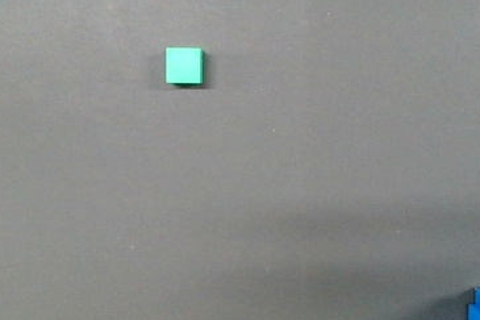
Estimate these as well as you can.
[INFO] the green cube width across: 37mm
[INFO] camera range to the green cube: 520mm
